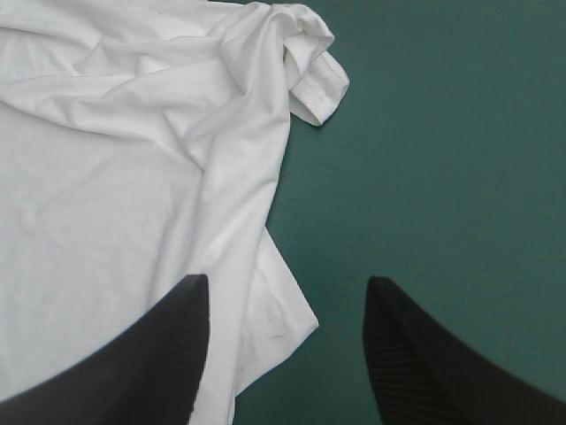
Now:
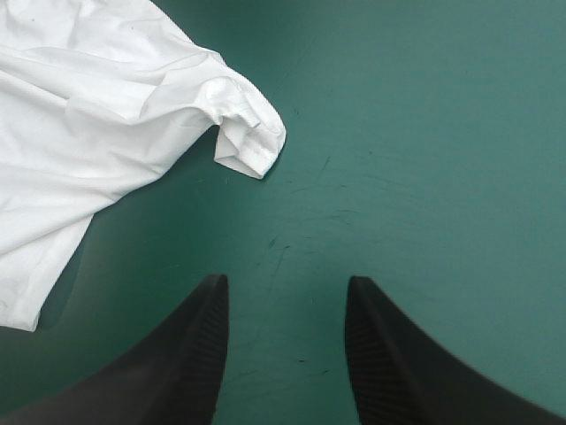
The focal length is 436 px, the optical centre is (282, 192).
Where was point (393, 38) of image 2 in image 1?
[337, 21]
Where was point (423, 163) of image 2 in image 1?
[368, 150]
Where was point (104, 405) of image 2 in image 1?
on the gripper
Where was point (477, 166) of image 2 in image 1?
[420, 152]
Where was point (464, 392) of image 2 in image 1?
on the gripper
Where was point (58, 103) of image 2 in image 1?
out of view
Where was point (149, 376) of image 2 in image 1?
on the gripper
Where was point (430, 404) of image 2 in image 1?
on the gripper
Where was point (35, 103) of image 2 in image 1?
out of view
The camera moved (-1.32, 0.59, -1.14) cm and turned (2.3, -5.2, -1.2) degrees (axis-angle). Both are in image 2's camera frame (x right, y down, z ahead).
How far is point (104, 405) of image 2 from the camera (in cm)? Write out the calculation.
Match in image 1: it moves with the camera, so can't triangulate
Depth ~ 6.3 cm
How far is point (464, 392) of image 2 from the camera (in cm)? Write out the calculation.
Match in image 1: it moves with the camera, so can't triangulate
Depth ~ 6.9 cm
